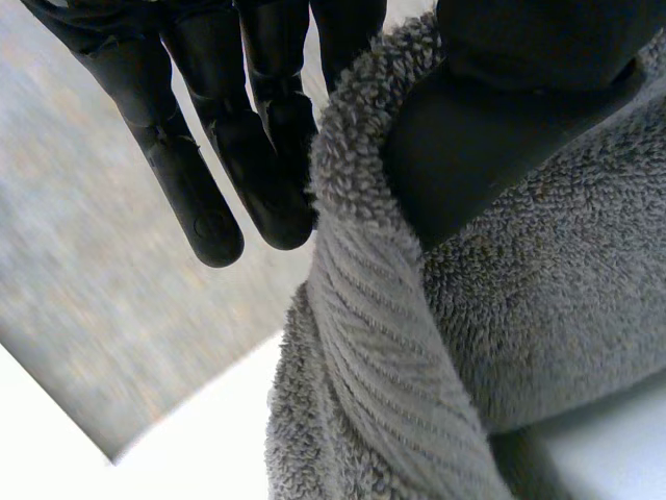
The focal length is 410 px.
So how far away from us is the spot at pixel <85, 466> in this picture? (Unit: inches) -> Roughly 21.4in from the viewpoint.
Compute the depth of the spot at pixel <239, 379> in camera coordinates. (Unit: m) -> Approximately 0.569m.
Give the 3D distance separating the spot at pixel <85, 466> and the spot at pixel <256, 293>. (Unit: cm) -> roughly 32.2cm
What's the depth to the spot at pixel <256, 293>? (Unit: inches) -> 24.6in, roughly.
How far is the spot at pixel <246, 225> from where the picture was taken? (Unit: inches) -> Estimated at 24.1in.
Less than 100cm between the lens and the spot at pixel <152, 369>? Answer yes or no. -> Yes.
